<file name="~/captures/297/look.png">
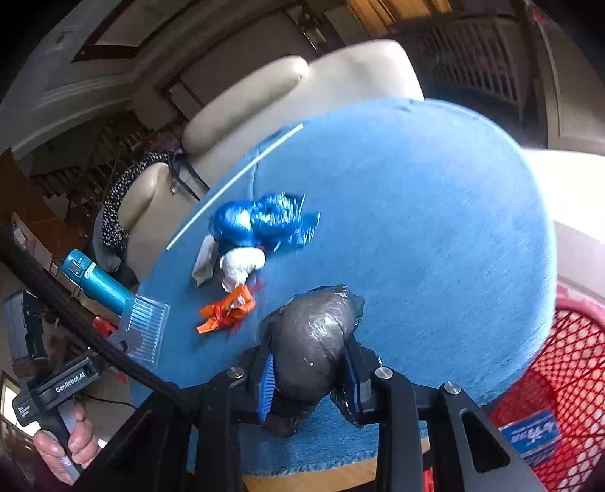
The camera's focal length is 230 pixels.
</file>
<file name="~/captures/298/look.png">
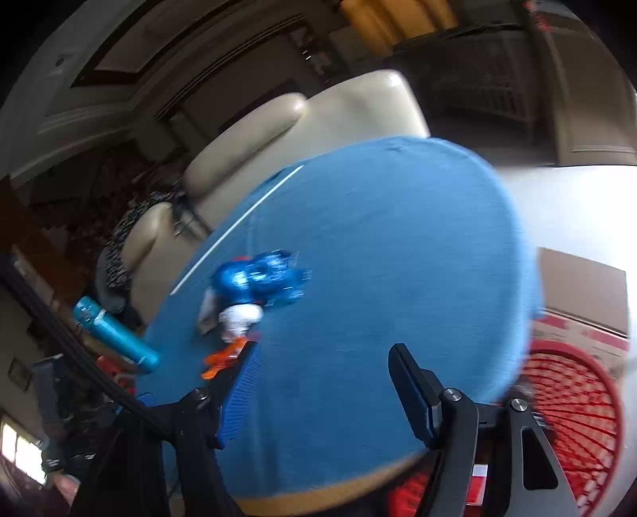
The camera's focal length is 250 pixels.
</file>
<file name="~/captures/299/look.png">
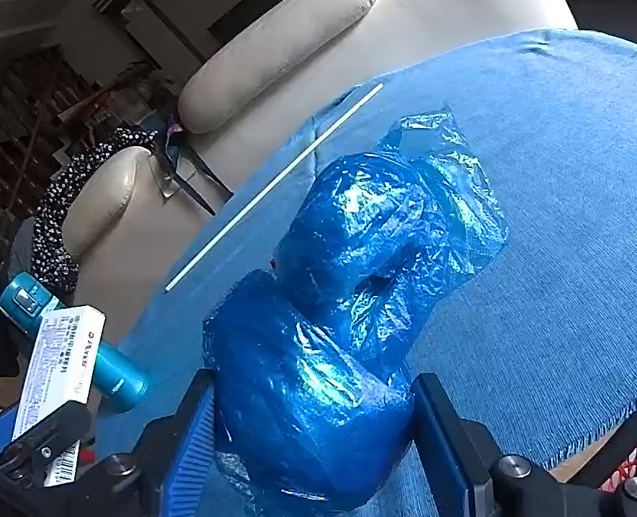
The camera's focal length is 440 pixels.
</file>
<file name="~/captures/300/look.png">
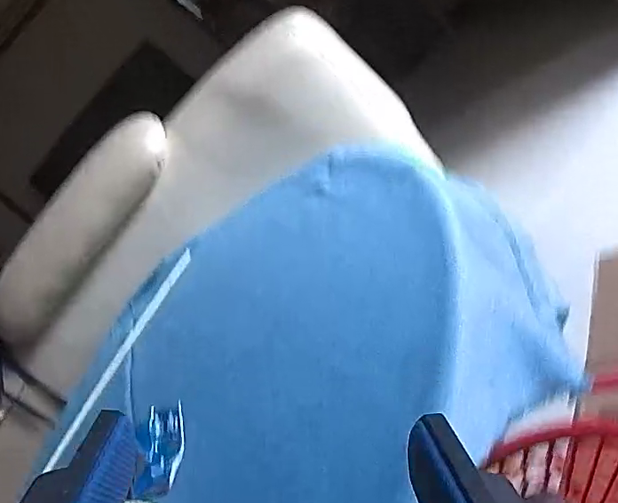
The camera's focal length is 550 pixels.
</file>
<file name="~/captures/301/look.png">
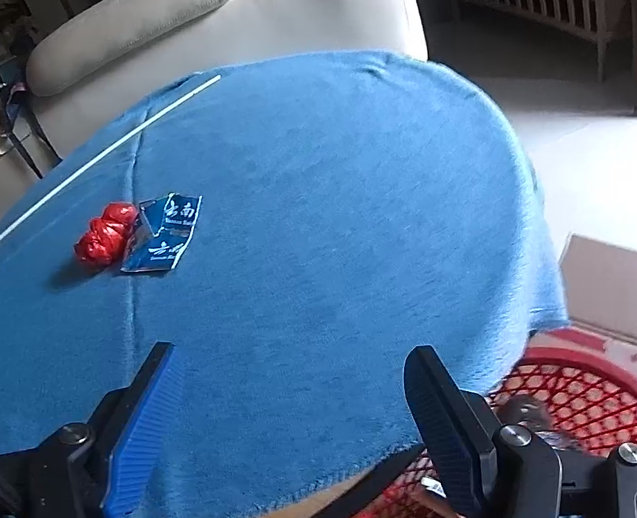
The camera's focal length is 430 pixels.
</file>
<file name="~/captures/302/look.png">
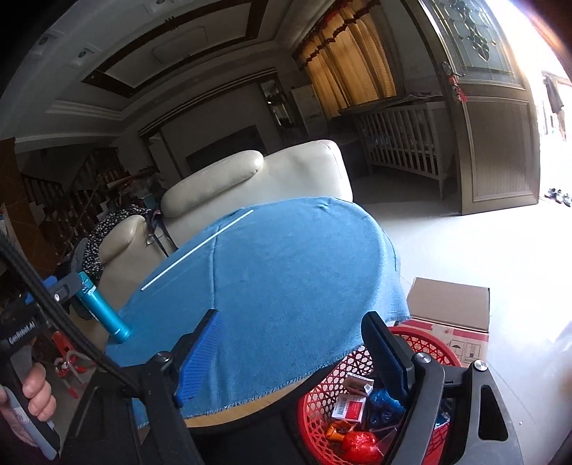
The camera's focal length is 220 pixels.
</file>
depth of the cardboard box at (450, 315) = 15.3 inches.
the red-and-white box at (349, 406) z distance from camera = 10.6 inches.
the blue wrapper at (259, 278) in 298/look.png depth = 12.0 inches.
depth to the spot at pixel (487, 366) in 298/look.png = 5.7 inches.
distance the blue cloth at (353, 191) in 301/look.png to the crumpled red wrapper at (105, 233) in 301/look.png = 10.1 inches.
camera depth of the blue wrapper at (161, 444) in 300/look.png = 20.3 inches.
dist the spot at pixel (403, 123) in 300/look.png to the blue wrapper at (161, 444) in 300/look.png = 32.3 inches.
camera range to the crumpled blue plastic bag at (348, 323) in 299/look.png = 4.1 inches.
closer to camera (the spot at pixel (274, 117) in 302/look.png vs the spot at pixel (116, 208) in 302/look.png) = The spot at pixel (116, 208) in 302/look.png.
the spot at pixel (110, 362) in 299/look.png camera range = 20.6 inches.
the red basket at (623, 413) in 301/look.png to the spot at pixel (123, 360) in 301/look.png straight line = 15.4 inches.
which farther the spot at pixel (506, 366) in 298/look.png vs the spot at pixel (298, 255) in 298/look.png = The spot at pixel (298, 255) in 298/look.png.
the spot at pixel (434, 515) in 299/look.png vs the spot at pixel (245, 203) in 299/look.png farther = The spot at pixel (245, 203) in 299/look.png.
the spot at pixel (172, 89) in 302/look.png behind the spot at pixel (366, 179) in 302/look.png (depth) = 19.5 inches.
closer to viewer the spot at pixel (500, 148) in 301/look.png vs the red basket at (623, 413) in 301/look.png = The red basket at (623, 413) in 301/look.png.
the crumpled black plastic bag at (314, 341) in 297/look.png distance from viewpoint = 3.5 inches.
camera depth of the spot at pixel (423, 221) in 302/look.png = 56.0 inches.
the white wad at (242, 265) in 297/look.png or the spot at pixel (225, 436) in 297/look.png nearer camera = The spot at pixel (225, 436) in 297/look.png.
